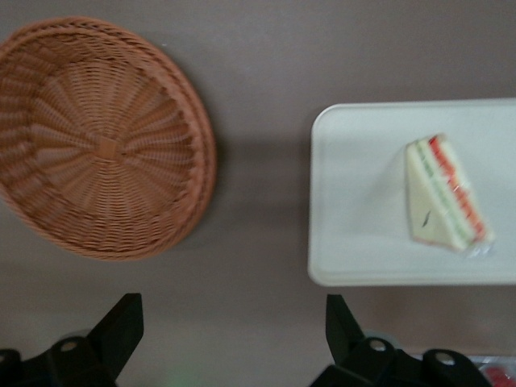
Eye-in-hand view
**Width of the sandwich seen at (445, 194) please.
[a] 2.2 cm [b] 1.1 cm [c] 9.3 cm [d] 4.6 cm**
c

**distance camera the reddish-brown wicker basket seen at (97, 137)
[a] 14.4 cm [b] 8.6 cm [c] 40.9 cm [d] 24.3 cm**
c

**How big is the sandwich seen at (445, 194) along its longest side?
[a] 6.7 cm [b] 14.7 cm**
b

**What distance is there between the sandwich seen at (445, 194) and the cream tray seen at (355, 202)?
[a] 18.3 cm [b] 11.1 cm [c] 4.1 cm [d] 6.8 cm**
b

